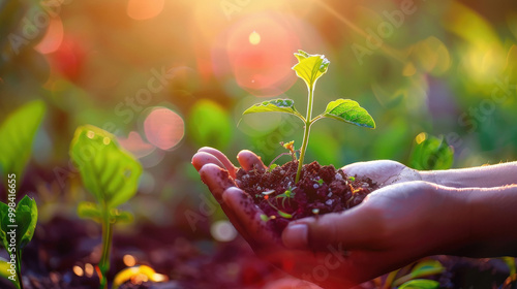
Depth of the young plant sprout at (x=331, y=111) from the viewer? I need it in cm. The scene depth at the young plant sprout at (x=331, y=111) is 37.8 cm.
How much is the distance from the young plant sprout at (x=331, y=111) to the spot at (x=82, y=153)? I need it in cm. The direct distance between the young plant sprout at (x=331, y=111) and the spot at (x=82, y=153) works out to 16.9 cm.
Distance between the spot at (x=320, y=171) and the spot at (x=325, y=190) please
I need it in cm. Going straight from the spot at (x=320, y=171) to the spot at (x=325, y=190) covers 2.6 cm.
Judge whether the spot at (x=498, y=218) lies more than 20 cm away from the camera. yes
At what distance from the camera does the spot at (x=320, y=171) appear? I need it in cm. From the lens, the spot at (x=320, y=171) is about 39.4 cm away.
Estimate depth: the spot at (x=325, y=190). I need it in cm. The depth of the spot at (x=325, y=190) is 37.1 cm.
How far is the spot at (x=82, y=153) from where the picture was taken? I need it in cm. The camera sees the spot at (x=82, y=153) at a depth of 37.1 cm.
